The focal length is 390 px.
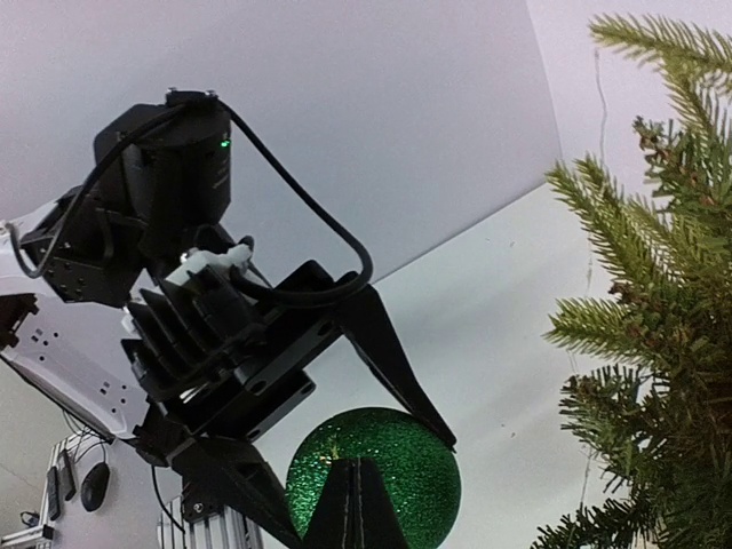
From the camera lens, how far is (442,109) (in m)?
0.547

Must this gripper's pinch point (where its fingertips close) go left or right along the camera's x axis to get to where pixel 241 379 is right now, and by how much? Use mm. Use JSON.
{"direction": "left", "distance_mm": 48}

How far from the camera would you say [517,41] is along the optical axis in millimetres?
515

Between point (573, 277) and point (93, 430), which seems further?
point (93, 430)

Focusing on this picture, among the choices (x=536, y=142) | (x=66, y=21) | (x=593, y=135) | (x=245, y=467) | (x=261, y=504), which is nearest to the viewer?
(x=261, y=504)

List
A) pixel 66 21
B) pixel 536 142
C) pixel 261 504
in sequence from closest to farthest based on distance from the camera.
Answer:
pixel 261 504
pixel 66 21
pixel 536 142

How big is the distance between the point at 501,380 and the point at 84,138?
2.049 ft

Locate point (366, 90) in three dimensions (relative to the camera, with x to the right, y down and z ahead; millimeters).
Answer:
(12, -254, 503)

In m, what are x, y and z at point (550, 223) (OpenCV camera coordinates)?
(0.318, -0.085, 0.593)

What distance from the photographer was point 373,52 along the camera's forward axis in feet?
1.559

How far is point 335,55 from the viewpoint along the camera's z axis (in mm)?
465

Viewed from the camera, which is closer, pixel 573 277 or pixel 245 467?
pixel 245 467

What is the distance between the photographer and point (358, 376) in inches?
21.54

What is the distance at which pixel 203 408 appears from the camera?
165mm

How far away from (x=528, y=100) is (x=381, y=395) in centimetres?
52.7

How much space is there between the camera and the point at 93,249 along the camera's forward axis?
19.5cm

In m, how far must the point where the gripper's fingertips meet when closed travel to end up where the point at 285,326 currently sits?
0.081

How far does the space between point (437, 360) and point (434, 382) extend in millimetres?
34

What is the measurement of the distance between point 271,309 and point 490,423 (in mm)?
353

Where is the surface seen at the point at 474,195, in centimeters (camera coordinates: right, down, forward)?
(19.9, -13.8, 64.6)

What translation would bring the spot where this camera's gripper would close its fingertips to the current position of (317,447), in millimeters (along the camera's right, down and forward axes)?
(-15, 13, 44)

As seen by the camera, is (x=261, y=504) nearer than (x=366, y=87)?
Yes

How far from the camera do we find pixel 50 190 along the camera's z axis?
432 millimetres

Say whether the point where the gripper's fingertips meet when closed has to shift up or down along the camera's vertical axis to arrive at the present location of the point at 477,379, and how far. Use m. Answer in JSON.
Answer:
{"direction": "down", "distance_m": 0.077}

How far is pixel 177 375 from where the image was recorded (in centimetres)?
8.8

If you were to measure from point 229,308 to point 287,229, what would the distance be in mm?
500

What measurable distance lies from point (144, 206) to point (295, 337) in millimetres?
100
